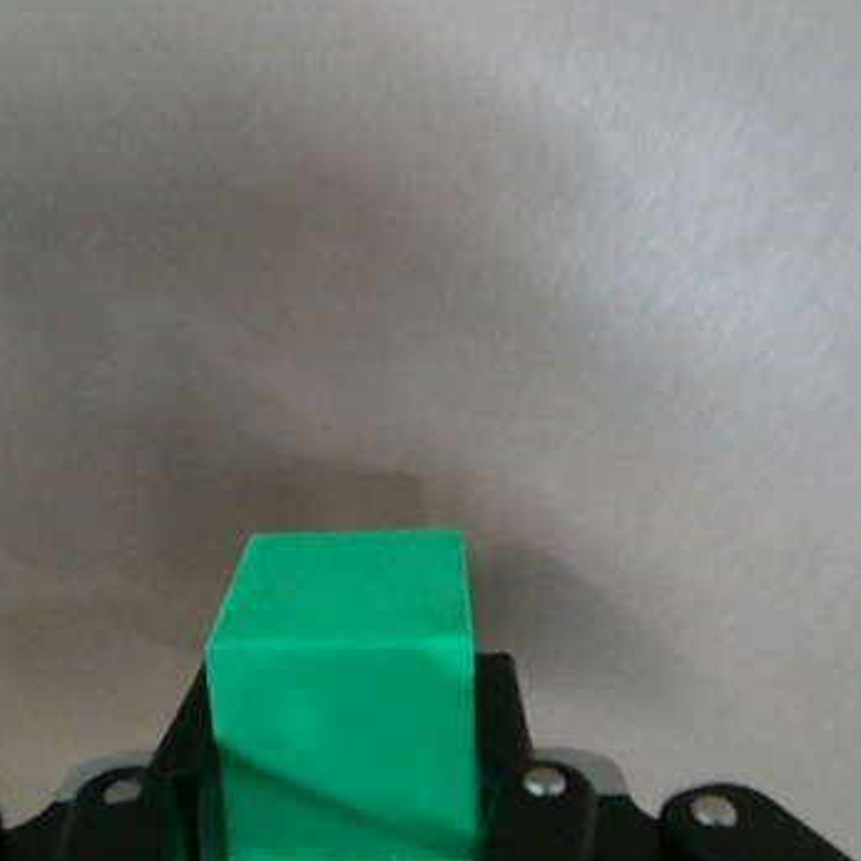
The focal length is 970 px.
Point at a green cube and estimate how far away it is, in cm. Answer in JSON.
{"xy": [342, 710], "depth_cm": 12.5}
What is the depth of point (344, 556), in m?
0.15
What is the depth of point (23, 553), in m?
0.18
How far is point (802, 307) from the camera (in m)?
0.17
